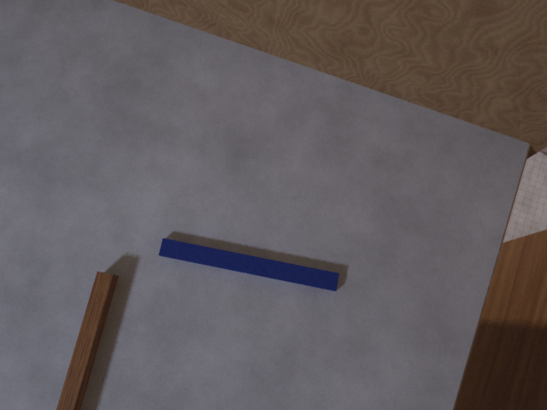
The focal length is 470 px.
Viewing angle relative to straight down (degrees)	12
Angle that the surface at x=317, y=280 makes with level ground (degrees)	0
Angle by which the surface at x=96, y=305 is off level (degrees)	0
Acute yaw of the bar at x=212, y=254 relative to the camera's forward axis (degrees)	75
